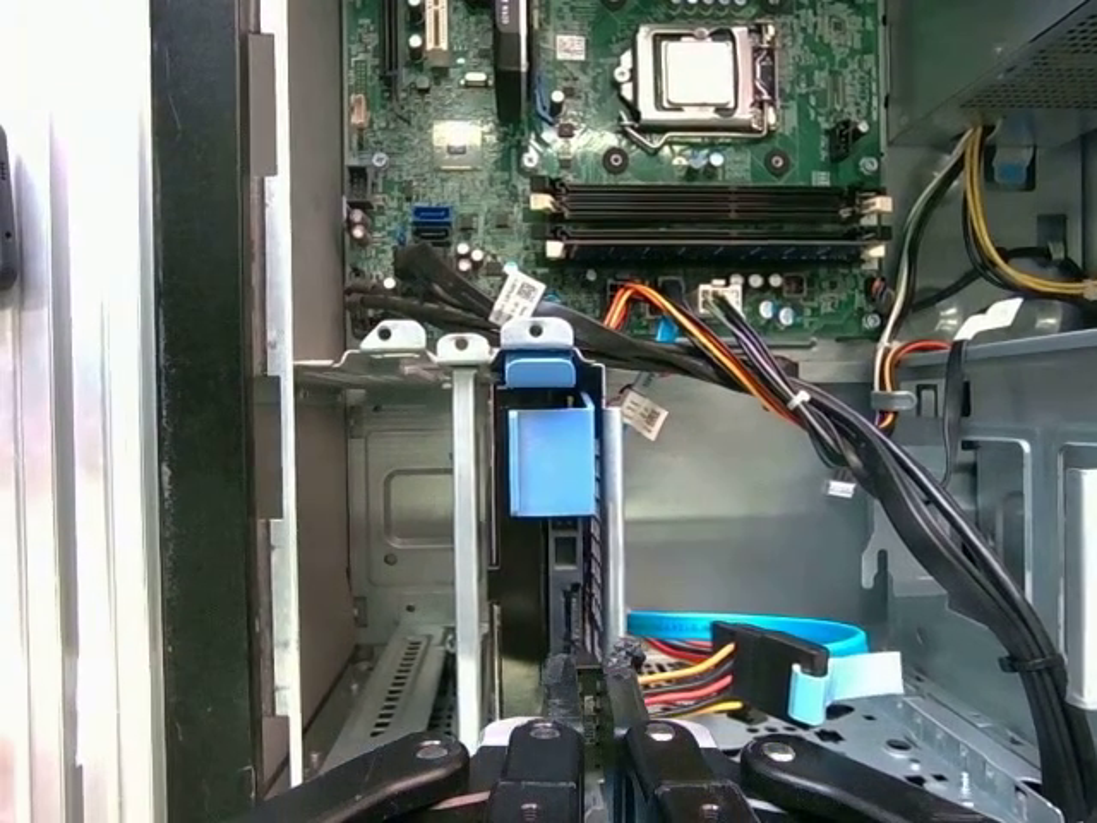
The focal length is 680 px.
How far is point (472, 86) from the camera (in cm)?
30.3
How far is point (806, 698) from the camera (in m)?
0.166
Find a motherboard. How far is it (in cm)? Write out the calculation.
Pixel: (683, 146)
Opposite edges: (347, 171), (880, 171)
Apparent span = 880 - 347 = 533 px
Actual span ≈ 24.3 cm
Distance from the camera = focal length × actual span / apparent span = 680 × 24.3 / 533 = 31.0 cm
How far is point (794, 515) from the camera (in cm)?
33.3
